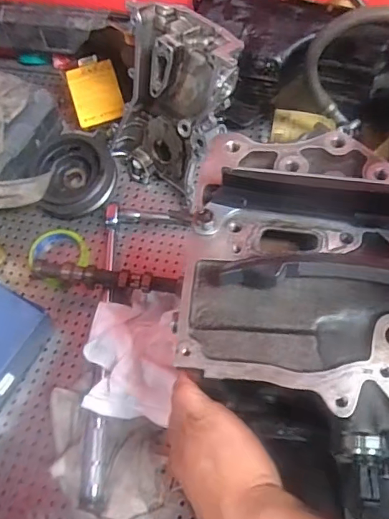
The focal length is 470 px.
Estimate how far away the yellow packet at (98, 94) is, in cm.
81.7
